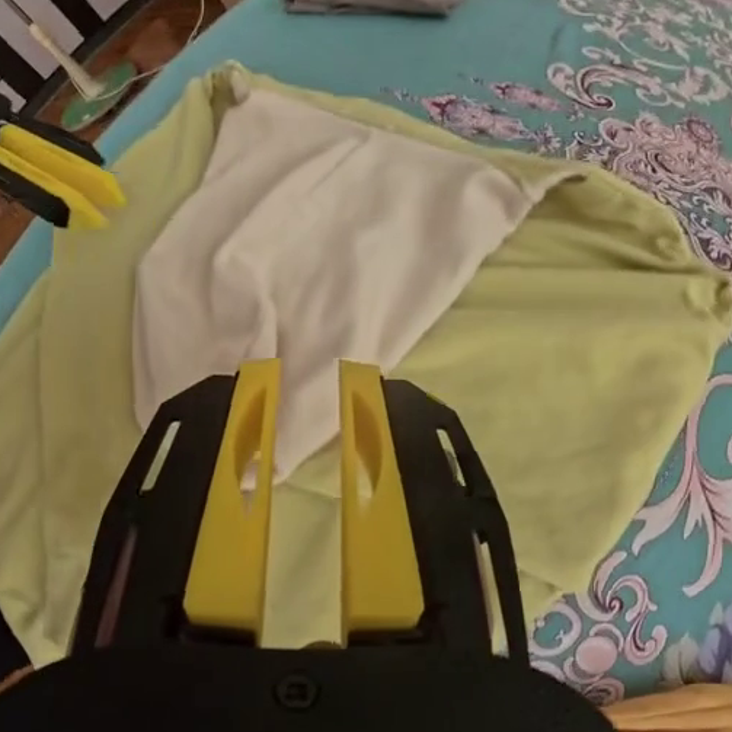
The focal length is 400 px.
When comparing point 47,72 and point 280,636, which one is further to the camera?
point 47,72

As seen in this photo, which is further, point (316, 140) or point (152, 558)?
point (316, 140)

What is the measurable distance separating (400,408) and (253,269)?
205 millimetres

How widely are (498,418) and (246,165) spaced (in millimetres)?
276

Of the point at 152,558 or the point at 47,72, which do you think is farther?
the point at 47,72

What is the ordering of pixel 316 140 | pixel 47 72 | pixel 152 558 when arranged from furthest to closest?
pixel 47 72, pixel 316 140, pixel 152 558

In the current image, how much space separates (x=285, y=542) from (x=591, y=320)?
23.2 centimetres

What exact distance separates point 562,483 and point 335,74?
42.0 centimetres

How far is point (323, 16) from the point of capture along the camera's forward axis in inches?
16.05

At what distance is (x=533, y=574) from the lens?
0.650 ft

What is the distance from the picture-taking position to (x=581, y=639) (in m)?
0.20

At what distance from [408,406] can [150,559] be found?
0.07 meters

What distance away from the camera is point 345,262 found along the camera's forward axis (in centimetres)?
26.3

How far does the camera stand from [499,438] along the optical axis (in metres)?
0.23

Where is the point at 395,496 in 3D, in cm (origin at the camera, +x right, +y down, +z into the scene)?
(0.6, 2.6, 7.9)

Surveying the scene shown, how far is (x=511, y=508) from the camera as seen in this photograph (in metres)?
0.22

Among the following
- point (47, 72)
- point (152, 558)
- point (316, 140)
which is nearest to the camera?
point (152, 558)

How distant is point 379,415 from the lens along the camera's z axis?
0.10 m

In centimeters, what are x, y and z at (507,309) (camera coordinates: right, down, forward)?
(9.1, -3.6, 25.4)

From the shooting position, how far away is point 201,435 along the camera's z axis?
3.32 inches

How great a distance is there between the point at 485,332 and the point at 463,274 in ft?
0.13

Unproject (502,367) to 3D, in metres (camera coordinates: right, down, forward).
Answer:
(0.084, 0.001, 0.246)

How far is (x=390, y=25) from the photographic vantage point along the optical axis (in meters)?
0.38
